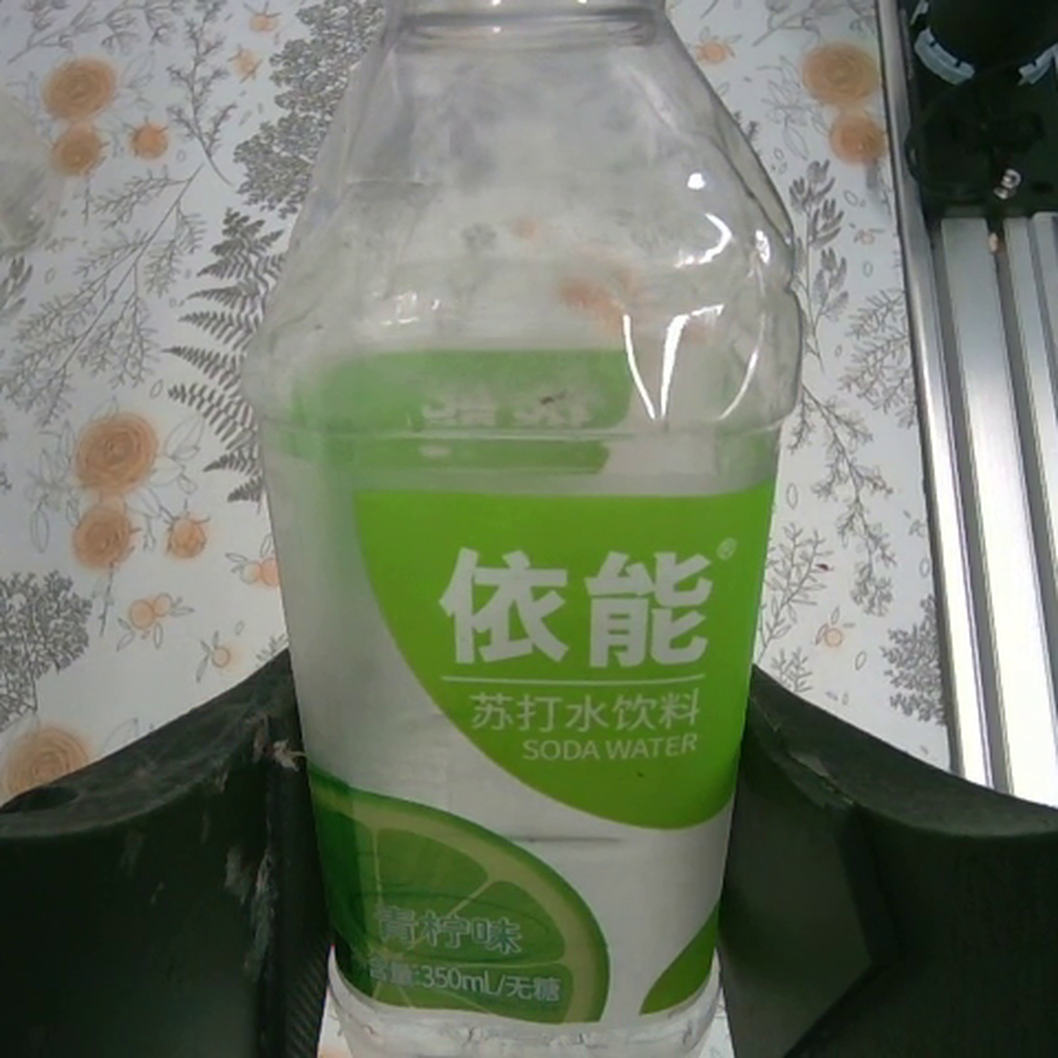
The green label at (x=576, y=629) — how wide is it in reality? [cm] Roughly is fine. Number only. 4
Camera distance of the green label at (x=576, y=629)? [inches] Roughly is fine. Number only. 3
